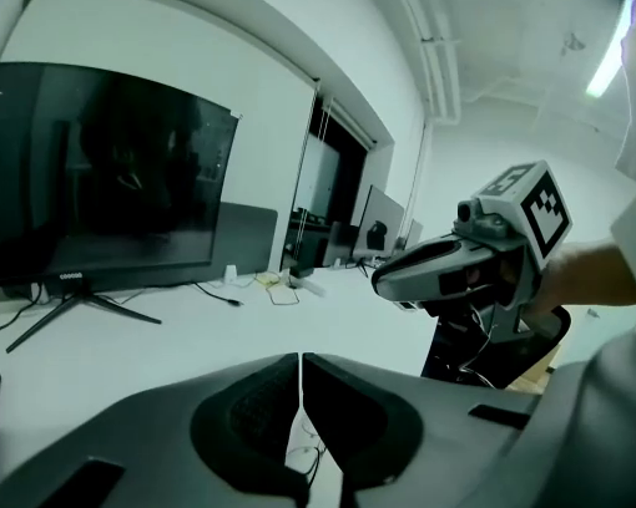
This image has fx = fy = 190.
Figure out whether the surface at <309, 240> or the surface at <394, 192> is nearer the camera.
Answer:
Closer: the surface at <309, 240>
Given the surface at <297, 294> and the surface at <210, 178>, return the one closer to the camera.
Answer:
It looks like the surface at <210, 178> is nearer.
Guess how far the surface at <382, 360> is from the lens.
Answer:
About 40.8 centimeters from the camera.
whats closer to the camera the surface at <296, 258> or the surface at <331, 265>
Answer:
The surface at <331, 265>, I think.
